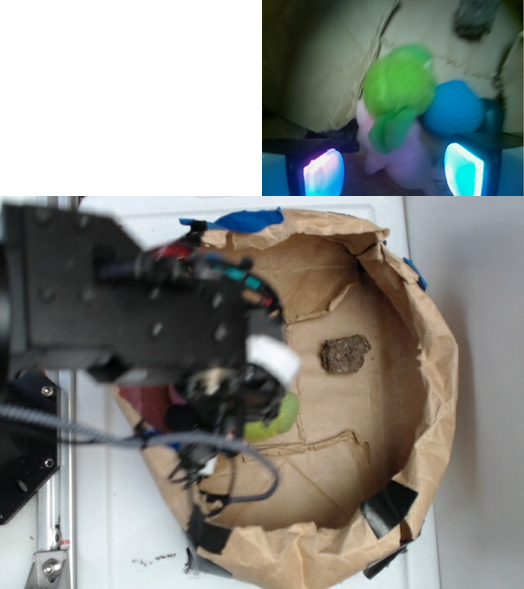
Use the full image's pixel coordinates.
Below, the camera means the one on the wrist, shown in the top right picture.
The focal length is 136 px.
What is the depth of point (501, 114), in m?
0.093
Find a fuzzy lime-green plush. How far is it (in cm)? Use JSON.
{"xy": [399, 88], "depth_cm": 6.6}
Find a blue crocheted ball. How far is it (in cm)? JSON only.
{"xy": [454, 108], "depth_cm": 8.2}
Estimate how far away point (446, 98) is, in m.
0.083
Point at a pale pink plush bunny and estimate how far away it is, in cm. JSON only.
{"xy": [400, 161], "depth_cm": 8.5}
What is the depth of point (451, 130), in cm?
8.3
